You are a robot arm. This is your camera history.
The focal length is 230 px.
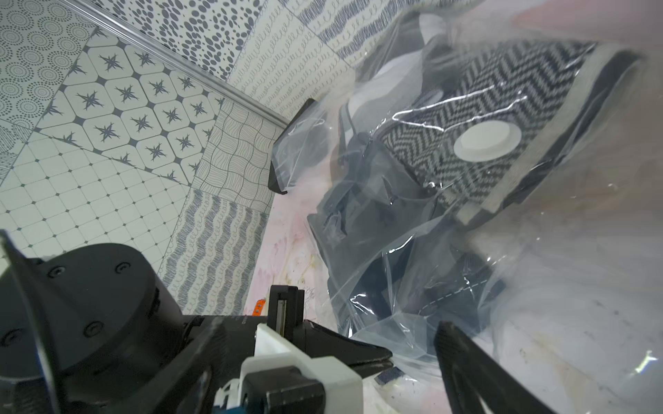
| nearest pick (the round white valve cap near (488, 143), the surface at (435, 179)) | The round white valve cap near (488, 143) |
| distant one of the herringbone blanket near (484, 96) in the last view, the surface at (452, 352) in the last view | The herringbone blanket near (484, 96) in the last view |
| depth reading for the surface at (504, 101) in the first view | 23.2 cm |
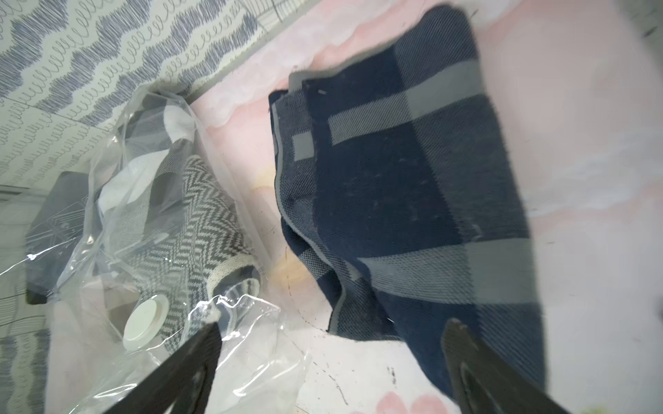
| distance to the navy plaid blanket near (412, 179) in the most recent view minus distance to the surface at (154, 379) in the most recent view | 12.6 cm |
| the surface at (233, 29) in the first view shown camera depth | 57.2 cm |
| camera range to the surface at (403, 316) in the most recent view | 16.6 cm |
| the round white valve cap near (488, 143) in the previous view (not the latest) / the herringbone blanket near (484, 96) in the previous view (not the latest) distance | 5.5 cm |
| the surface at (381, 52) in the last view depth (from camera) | 23.9 cm |
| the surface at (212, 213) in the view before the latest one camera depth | 74.8 cm |
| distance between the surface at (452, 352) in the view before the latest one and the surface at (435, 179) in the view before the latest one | 22.1 cm |
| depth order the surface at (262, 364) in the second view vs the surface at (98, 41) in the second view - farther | The surface at (98, 41) in the second view |
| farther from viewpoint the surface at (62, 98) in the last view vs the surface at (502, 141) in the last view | The surface at (62, 98) in the last view |
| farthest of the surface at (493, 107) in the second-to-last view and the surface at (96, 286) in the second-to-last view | The surface at (493, 107) in the second-to-last view |
